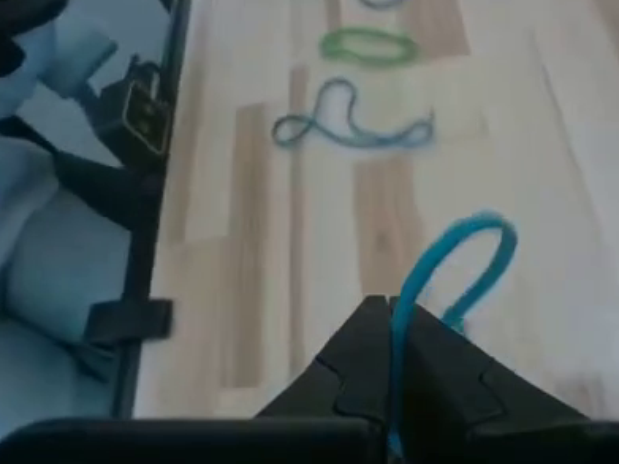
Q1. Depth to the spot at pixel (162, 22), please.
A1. 482 mm

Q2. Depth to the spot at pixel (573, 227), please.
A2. 273 mm

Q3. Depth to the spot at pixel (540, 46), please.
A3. 334 mm

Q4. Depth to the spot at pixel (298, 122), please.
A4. 371 mm

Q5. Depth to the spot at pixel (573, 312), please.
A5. 254 mm

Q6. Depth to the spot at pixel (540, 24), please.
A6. 343 mm

